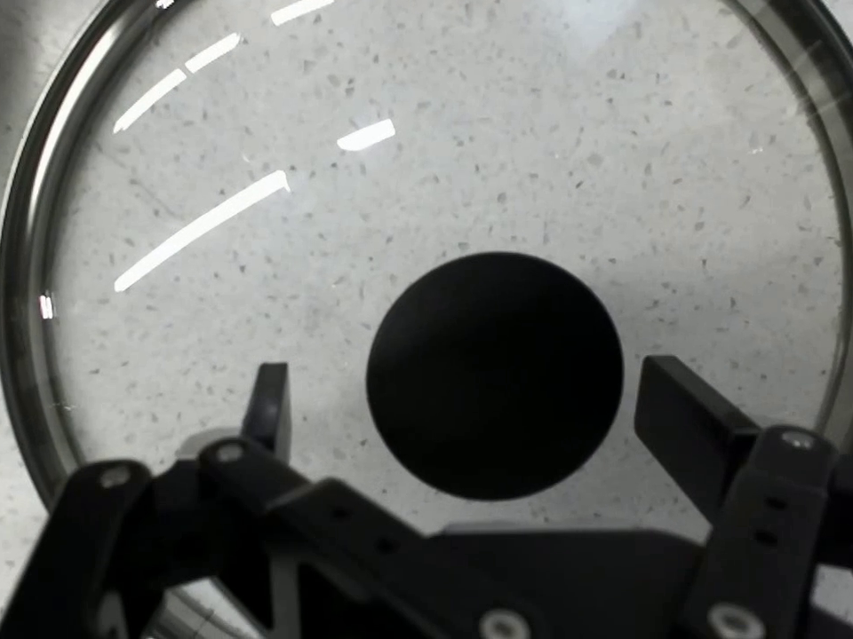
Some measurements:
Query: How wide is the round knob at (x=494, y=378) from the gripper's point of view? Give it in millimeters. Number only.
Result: 59
